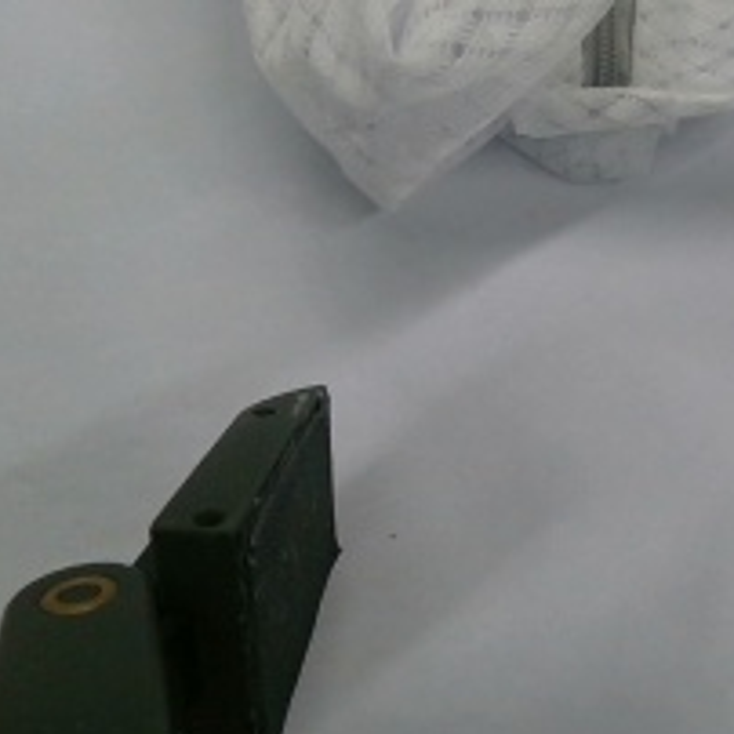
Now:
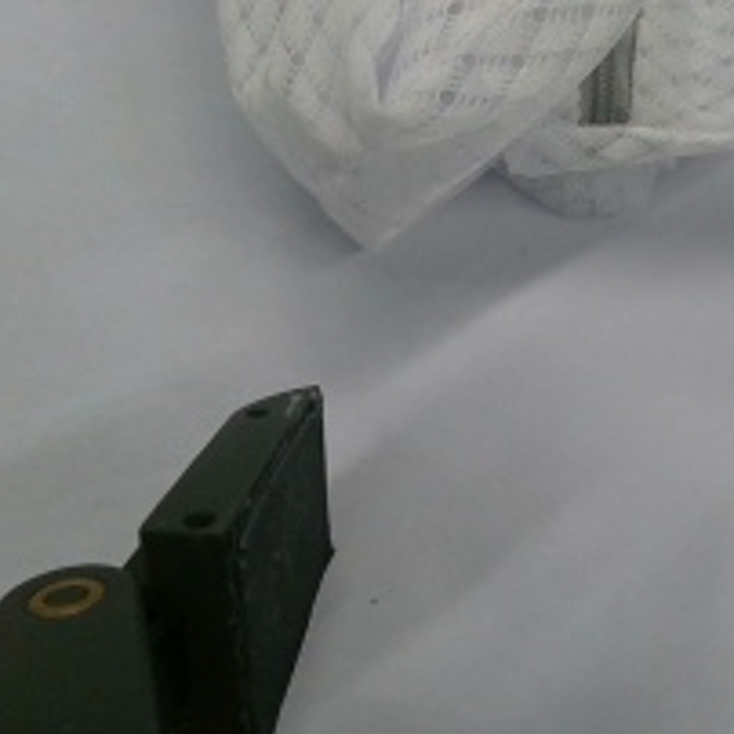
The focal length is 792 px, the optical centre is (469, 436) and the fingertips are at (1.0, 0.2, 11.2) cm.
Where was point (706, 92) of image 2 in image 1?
[704, 54]
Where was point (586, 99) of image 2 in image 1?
[589, 62]
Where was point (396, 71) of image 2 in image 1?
[409, 26]
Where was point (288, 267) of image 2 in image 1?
[306, 229]
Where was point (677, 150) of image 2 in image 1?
[678, 111]
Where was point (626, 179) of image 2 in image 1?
[630, 144]
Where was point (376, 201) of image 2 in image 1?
[391, 156]
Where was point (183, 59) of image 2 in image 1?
[206, 35]
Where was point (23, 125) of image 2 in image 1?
[56, 100]
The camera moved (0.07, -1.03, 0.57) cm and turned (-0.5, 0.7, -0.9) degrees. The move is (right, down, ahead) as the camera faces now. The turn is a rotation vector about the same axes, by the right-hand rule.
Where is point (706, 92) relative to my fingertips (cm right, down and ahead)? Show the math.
Same point in image 1: (704, 54)
Lens distortion: small
With the camera's turn undone = (704, 54) rotated by (0.5, -0.7, 0.9) degrees = (700, 51)
Disparity in y = 51 - 92 = -41 px
Pixels from centre = 51 - 436 = -385 px
Depth = (focal length * move down - pixels from centre * move ahead) / disparity = (792 * (-1.03) - (-385) * 0.57) / (-41) = (-815.76 - (-219.45)) / (-41) = -596.31 / (-41) = 14.5 cm
Right of the camera = (x - centre x) * depth / focal length = (706 - 469) * 14.5 / 792 = 4.3 cm
Down from the camera = (y - centre y) * depth / focal length = (92 - 436) * 14.5 / 792 = -6.3 cm
From the fingertips = (right, down, depth) - fingertips = (4.3, -6.3, 14.5) - (1.0, 0.2, 11.2) = (3.3, -6.5, 3.3) cm
If I closed now, would that point be between the fingertips? no
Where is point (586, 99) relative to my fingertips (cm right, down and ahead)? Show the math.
Same point in image 1: (589, 62)
Lens distortion: small
With the camera's turn undone = (589, 62) rotated by (0.5, -0.7, 0.9) degrees = (586, 56)
Disparity in y = 56 - 99 = -43 px
Pixels from centre = 56 - 436 = -380 px
Depth = (focal length * move down - pixels from centre * move ahead) / disparity = (792 * (-1.03) - (-380) * 0.57) / (-43) = (-815.76 - (-216.6)) / (-43) = -599.16 / (-43) = 13.9 cm
Right of the camera = (x - centre x) * depth / focal length = (586 - 469) * 13.9 / 792 = 2.1 cm
Down from the camera = (y - centre y) * depth / focal length = (99 - 436) * 13.9 / 792 = -5.9 cm
From the fingertips = (right, down, depth) - fingertips = (2.1, -5.9, 13.9) - (1.0, 0.2, 11.2) = (1.1, -6.1, 2.7) cm
If I closed now, would that point be between the fingertips? no
